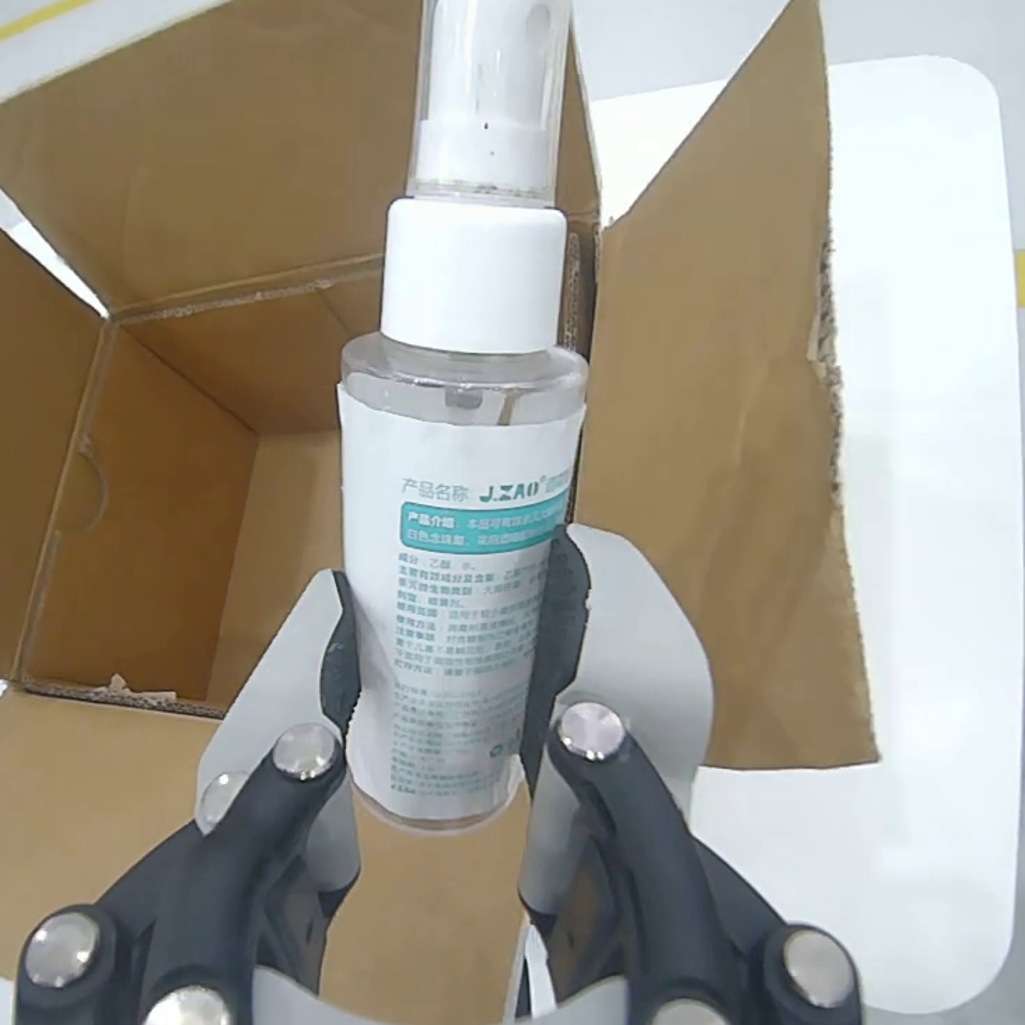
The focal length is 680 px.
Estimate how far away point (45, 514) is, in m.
0.373
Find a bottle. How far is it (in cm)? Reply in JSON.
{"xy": [464, 403], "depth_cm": 9.8}
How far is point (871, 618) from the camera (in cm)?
36.4
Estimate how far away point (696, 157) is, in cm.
21.3
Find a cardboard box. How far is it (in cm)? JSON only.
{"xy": [84, 511], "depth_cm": 39.6}
